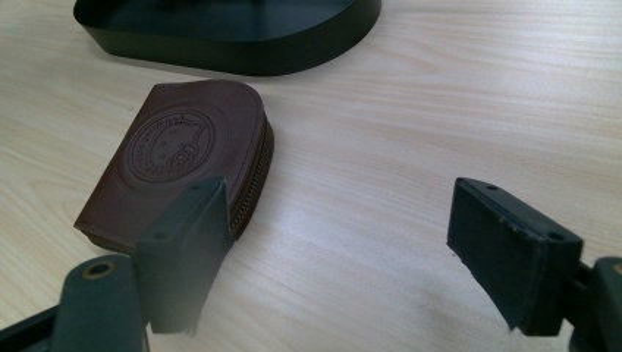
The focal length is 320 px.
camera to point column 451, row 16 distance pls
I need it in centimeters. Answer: 22.3
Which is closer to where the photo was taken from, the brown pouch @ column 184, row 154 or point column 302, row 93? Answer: brown pouch @ column 184, row 154
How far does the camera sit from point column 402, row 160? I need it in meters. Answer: 0.170
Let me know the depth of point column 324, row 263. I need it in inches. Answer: 5.9
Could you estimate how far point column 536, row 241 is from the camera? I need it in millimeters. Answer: 64
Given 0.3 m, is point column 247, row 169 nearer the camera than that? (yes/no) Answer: Yes
